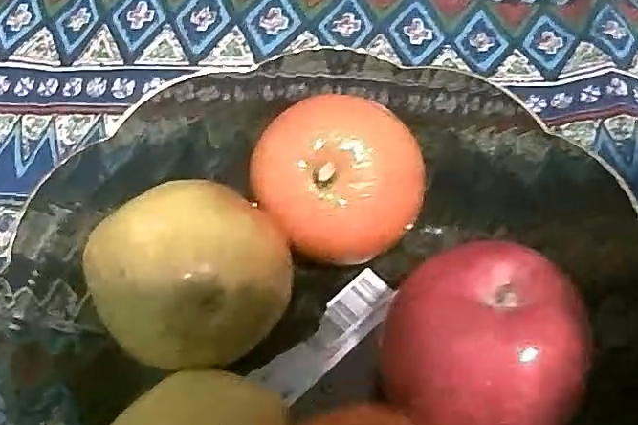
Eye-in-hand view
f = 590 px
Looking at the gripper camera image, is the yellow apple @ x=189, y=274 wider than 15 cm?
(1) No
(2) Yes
(1)
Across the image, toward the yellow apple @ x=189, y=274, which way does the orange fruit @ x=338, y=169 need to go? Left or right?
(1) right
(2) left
(2)
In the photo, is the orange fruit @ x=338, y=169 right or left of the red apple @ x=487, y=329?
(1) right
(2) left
(2)
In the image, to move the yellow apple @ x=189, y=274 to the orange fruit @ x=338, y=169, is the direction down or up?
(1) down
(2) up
(2)
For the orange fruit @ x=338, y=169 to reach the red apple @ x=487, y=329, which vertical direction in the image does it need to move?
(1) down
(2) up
(1)
